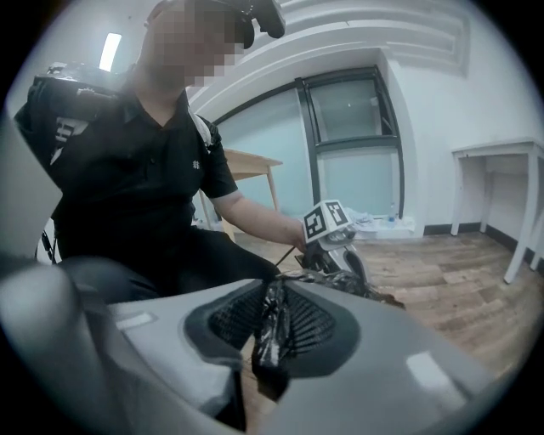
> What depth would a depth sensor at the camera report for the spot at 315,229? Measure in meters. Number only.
0.24
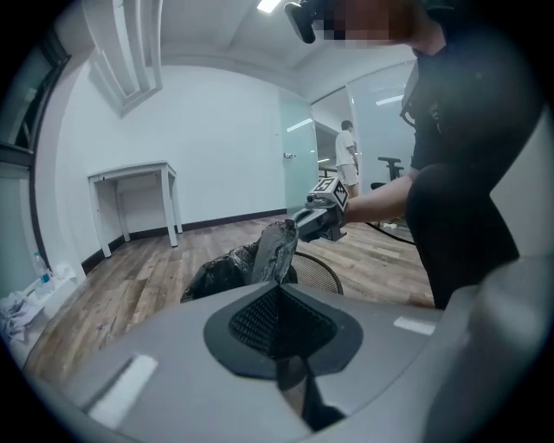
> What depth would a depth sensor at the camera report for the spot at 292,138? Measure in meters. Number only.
2.17
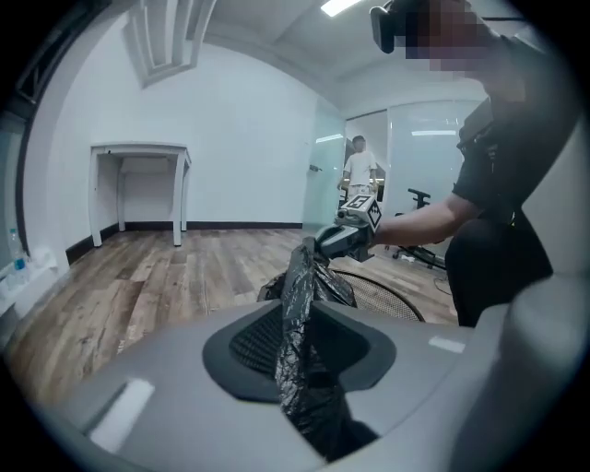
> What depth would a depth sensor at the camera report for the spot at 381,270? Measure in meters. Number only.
0.97
